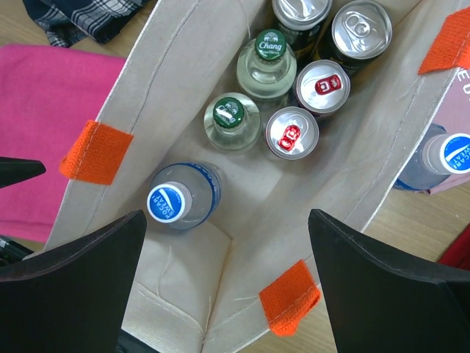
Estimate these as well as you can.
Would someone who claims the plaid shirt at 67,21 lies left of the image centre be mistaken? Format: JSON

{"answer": "no"}

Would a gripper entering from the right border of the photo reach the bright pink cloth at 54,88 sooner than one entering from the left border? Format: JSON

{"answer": "no"}

